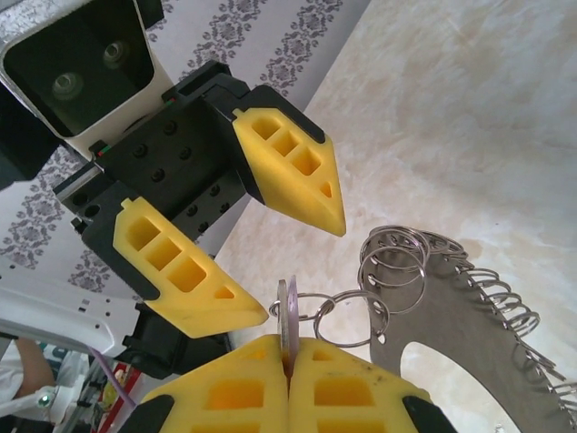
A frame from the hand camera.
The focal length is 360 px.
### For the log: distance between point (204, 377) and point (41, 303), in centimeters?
42.8

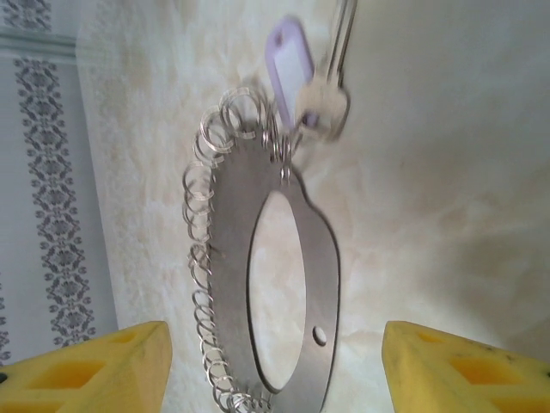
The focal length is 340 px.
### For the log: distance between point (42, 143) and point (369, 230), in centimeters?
73.7

